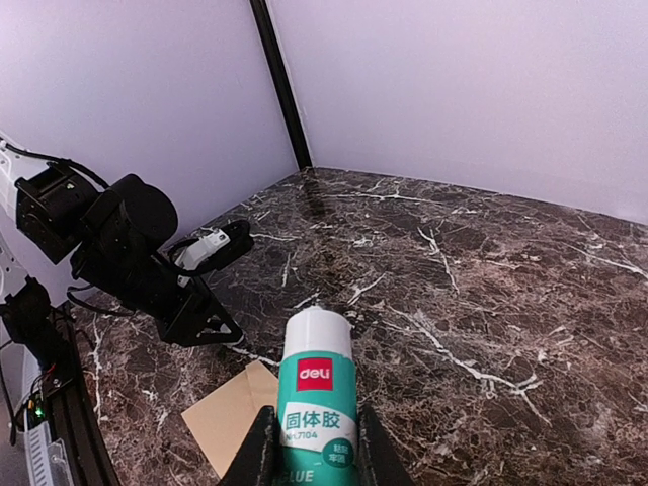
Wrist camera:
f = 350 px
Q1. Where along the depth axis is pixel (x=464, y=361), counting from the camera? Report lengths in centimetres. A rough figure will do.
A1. 31 cm.

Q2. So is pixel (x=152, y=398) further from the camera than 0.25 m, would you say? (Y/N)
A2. Y.

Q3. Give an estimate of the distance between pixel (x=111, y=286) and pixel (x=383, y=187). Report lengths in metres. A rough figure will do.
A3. 0.55 m.

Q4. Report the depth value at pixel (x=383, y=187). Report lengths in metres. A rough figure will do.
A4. 0.70 m.

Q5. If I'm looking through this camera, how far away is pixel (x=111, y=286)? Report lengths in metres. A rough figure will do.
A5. 0.30 m.

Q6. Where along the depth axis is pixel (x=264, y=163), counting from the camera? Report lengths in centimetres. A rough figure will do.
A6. 92 cm.

